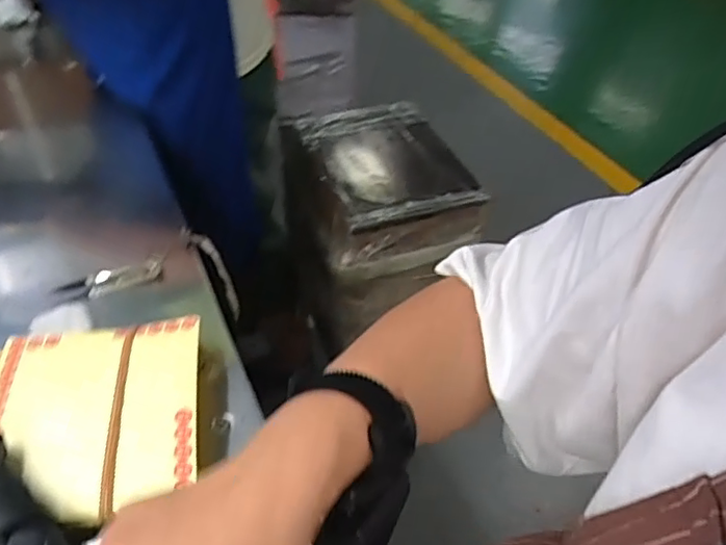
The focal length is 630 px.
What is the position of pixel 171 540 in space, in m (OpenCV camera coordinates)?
(-0.076, 0.106, 0.237)

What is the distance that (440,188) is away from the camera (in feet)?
3.428

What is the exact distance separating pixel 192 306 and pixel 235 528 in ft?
2.314

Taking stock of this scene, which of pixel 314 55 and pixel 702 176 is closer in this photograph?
pixel 702 176

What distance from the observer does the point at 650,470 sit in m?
0.264

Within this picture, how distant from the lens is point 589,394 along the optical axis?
313mm

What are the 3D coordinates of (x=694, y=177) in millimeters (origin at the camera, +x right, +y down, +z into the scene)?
(136, -38, 272)

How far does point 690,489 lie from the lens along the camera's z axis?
9.24 inches

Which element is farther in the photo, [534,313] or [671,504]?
[534,313]

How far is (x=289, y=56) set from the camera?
181.1cm

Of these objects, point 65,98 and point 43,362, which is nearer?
point 43,362

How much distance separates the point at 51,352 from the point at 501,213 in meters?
0.773

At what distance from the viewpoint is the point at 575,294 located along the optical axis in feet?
0.989

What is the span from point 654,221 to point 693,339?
0.177 feet

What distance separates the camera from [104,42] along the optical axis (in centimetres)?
78.3

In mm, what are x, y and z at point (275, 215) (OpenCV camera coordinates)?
(-173, -108, 1225)

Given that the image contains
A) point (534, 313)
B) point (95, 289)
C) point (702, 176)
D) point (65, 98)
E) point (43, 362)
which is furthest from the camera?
point (65, 98)

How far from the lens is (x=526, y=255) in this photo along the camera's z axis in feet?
1.201

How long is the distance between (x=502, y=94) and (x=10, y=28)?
1.925 metres

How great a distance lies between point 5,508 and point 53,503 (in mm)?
41

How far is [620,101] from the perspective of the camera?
8.812 ft

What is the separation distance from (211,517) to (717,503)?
187 mm

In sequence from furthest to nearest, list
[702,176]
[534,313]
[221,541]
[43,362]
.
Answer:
[43,362], [534,313], [702,176], [221,541]
